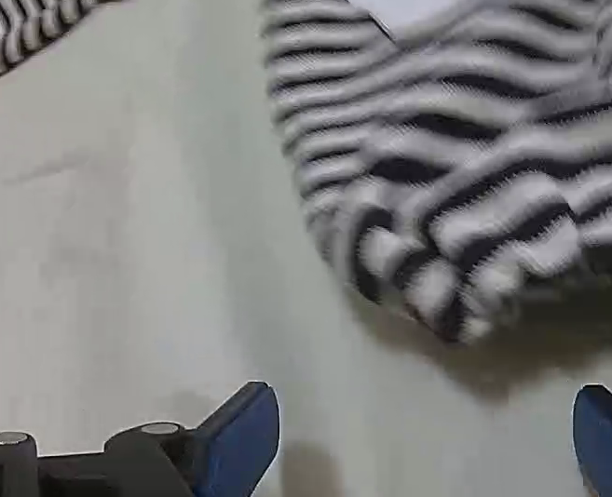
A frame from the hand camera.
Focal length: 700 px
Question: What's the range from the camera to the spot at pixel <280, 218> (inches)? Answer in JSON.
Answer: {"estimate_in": 10.4}

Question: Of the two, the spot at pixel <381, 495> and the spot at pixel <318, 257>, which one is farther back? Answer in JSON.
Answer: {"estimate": "spot at pixel <318, 257>"}

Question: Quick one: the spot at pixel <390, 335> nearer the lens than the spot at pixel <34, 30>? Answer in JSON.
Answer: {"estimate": true}

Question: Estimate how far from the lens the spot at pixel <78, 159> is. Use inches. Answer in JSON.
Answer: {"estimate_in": 13.6}

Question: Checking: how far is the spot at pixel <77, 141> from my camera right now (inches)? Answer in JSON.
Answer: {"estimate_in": 14.0}

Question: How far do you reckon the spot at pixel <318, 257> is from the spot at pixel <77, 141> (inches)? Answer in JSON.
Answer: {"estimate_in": 7.0}

